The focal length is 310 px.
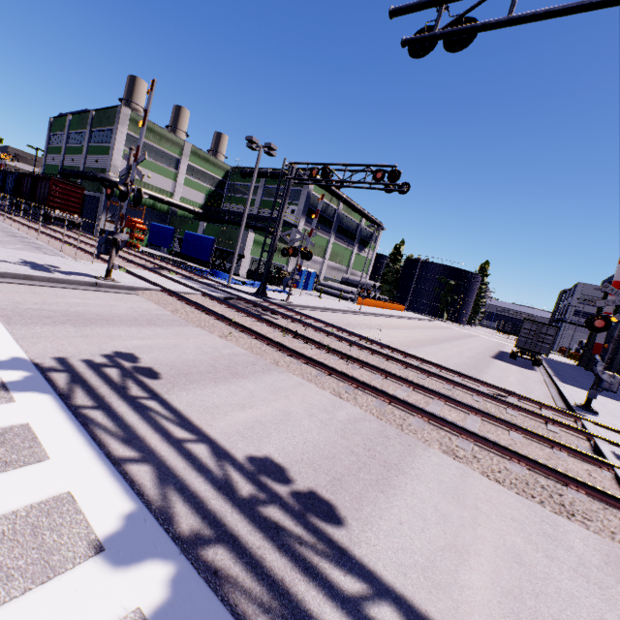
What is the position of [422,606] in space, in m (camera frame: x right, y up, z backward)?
(1.04, -2.73, -2.85)

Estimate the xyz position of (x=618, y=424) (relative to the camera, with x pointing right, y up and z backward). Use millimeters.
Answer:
(11337, -4218, -11391)

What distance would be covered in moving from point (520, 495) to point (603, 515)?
127cm

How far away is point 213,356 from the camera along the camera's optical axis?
7.82 metres

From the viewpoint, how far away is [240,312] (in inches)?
546

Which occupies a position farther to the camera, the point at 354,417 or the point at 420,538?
the point at 354,417

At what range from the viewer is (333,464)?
15.3 ft

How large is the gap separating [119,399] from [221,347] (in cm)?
395

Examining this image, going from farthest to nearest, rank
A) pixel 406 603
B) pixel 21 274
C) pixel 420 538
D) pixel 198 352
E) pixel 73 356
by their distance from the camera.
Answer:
1. pixel 21 274
2. pixel 198 352
3. pixel 73 356
4. pixel 420 538
5. pixel 406 603

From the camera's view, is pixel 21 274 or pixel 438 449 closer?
pixel 438 449

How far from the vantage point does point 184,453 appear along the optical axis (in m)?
4.02

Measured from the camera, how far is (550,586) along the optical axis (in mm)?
3486

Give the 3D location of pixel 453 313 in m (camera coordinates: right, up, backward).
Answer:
(32.98, -0.78, -71.06)

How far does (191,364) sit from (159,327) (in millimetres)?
2732

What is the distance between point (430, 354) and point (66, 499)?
17.4 m

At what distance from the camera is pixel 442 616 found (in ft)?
9.23

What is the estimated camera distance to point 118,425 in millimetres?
4219

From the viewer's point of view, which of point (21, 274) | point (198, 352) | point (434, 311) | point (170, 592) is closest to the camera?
point (170, 592)

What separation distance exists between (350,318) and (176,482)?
71.5ft

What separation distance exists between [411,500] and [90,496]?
3880 millimetres

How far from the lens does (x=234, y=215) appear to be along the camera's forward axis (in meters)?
46.5

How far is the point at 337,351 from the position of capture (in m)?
10.8

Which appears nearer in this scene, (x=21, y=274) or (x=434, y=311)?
(x=21, y=274)
